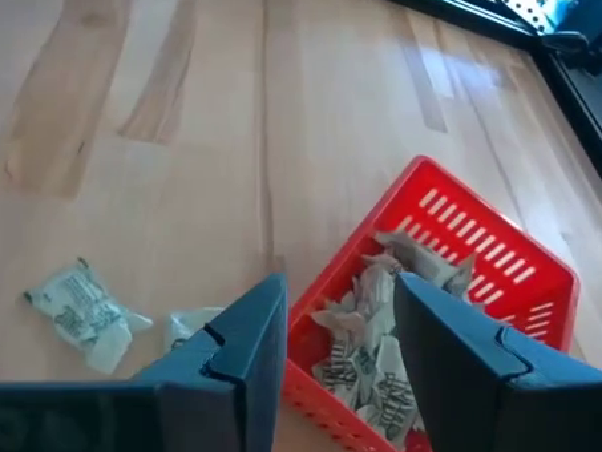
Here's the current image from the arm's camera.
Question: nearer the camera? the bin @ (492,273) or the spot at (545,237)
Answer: I'd say the bin @ (492,273).

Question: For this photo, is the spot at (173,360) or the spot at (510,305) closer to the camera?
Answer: Going with the spot at (173,360).

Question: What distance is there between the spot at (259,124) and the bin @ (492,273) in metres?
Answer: Roughly 0.176 metres.

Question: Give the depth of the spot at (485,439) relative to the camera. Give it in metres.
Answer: Depth: 0.062 metres.

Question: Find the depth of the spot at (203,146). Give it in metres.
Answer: Around 0.266 metres.

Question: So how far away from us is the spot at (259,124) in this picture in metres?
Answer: I'd estimate 0.294 metres.

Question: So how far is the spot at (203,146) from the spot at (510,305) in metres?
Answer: ~0.208 metres

